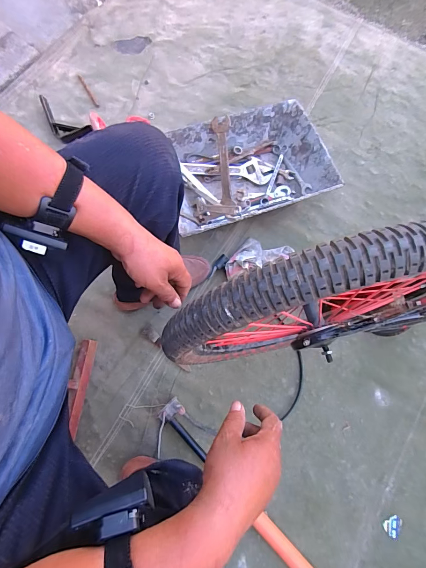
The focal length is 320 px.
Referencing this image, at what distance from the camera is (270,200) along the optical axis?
0.93 m

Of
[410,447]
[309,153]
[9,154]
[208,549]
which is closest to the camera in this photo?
[208,549]

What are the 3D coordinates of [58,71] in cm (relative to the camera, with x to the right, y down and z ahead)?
(-51.2, -70.6, 105.3)

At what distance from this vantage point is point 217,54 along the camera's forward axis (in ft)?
3.65

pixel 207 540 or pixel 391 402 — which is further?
pixel 391 402

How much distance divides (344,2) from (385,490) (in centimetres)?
161.4

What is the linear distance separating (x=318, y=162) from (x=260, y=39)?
59.5 cm

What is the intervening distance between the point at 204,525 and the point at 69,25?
1.47 metres

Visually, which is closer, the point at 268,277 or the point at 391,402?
the point at 268,277

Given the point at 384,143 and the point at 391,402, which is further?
the point at 384,143

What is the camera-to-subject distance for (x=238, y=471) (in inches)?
12.15

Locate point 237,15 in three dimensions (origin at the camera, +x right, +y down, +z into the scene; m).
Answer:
(0.089, -0.979, 1.155)

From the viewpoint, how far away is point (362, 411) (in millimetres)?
784

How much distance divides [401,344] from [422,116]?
77.3 centimetres

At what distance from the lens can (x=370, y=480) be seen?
28.85 inches

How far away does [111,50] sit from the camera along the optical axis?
3.602ft

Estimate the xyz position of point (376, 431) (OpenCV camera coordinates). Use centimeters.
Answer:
(39.6, 35.8, 77.1)

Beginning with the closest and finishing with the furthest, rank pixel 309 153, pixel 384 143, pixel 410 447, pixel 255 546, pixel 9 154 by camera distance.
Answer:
pixel 9 154 < pixel 255 546 < pixel 410 447 < pixel 309 153 < pixel 384 143

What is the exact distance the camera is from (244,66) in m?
1.09

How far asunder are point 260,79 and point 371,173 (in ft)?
1.62

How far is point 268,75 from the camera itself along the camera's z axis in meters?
1.09

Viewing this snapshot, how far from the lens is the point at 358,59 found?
3.640 feet

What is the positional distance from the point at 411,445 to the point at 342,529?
254 millimetres
